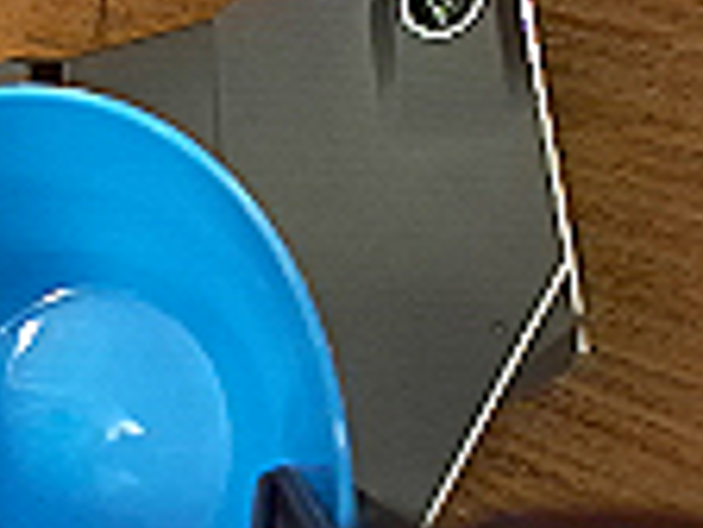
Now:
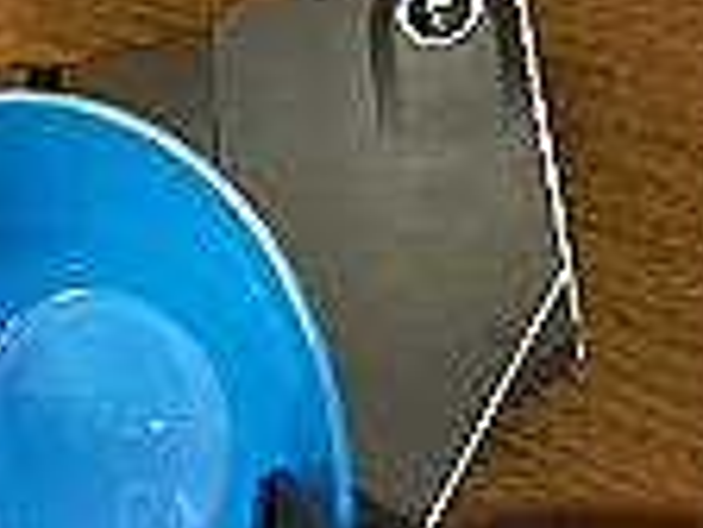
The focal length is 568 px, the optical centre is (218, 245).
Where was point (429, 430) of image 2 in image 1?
[414, 479]
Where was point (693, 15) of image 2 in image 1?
[693, 42]
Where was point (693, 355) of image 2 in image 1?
[686, 385]
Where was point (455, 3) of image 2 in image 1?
moved
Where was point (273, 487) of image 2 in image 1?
on the gripper
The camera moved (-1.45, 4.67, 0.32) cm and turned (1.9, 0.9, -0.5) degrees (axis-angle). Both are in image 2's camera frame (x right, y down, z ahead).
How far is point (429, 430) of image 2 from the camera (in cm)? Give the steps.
In image 1: (414, 479)
Lens distortion: small
Corrected for the turn = (414, 479) rotated by (-1.9, -0.9, 0.5) degrees = (405, 502)
Disparity in y = 502 - 430 = 72 px
Pixels from centre = 502 - 245 = 257 px
Depth = (focal length * move down - pixels from centre * move ahead) / disparity = (568 * 4.67 - 257 * 0.32) / 72 = (2652.56 - 82.24) / 72 = 2570.32 / 72 = 35.7 cm
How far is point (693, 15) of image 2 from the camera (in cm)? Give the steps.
In image 1: (693, 42)
Lens distortion: small
Corrected for the turn = (693, 42) rotated by (-1.9, -0.9, 0.5) degrees = (675, 69)
Disparity in y = 69 - 15 = 54 px
Pixels from centre = 69 - 245 = -176 px
Depth = (focal length * move down - pixels from centre * move ahead) / disparity = (568 * 4.67 - (-176) * 0.32) / 54 = (2652.56 - (-56.32)) / 54 = 2708.88 / 54 = 50.2 cm
